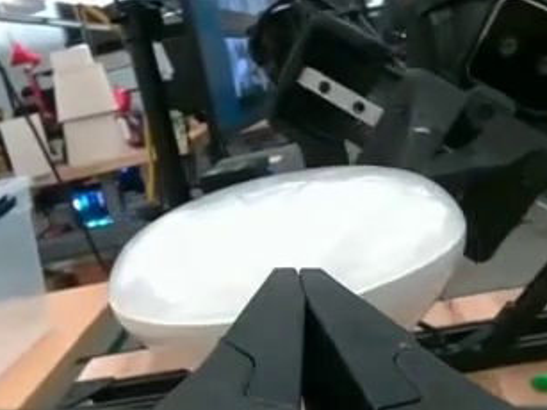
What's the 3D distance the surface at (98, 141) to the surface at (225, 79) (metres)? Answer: 1.391
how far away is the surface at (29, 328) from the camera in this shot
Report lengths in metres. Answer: 0.885
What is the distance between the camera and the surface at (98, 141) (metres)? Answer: 2.234
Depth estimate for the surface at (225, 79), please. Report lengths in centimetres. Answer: 98.2
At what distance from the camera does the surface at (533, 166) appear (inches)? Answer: 10.5
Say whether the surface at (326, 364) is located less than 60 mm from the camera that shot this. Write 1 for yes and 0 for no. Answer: 0
